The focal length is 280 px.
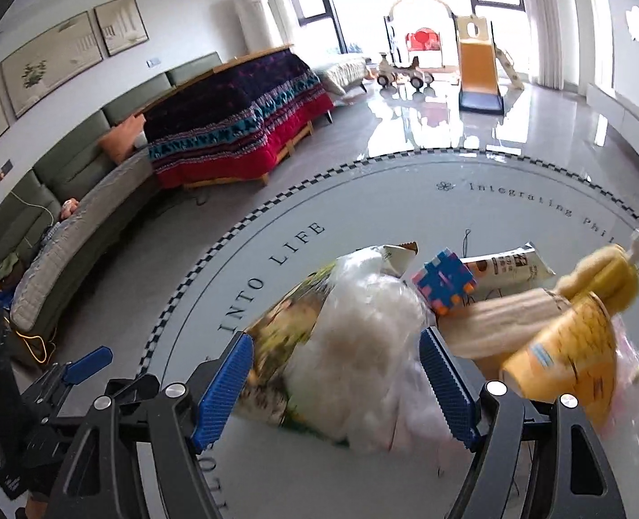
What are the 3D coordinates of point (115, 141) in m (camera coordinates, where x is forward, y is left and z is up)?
(1.478, 1.513, 0.868)

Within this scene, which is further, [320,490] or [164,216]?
[164,216]

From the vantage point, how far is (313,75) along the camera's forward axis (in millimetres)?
1467

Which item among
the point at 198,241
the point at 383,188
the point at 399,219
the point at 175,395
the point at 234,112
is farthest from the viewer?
the point at 198,241

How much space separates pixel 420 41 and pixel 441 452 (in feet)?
10.254

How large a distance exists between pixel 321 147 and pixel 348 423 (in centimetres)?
162.6

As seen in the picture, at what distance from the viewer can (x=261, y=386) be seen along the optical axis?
0.168m

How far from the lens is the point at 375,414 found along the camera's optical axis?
0.136 m

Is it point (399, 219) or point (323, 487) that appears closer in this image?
point (323, 487)

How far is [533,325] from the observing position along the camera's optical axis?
136 mm

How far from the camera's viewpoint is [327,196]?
403 mm

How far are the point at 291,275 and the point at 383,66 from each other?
8.952ft

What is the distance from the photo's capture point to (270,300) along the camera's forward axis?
0.295m

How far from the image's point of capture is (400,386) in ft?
0.454

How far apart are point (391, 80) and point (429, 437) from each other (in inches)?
114.06

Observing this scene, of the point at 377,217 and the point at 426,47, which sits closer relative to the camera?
the point at 377,217

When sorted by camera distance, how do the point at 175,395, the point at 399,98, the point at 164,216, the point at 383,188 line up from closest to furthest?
the point at 175,395
the point at 383,188
the point at 164,216
the point at 399,98

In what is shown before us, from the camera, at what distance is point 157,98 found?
107.8cm

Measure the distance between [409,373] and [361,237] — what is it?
20.6cm

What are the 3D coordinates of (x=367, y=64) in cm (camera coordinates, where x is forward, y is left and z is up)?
(220.4, -44.6, 193.6)

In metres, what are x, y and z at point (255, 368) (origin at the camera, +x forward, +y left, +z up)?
(0.165, 0.042, -0.069)

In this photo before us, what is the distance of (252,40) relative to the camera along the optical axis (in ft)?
8.288

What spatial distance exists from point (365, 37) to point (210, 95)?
272.3 cm
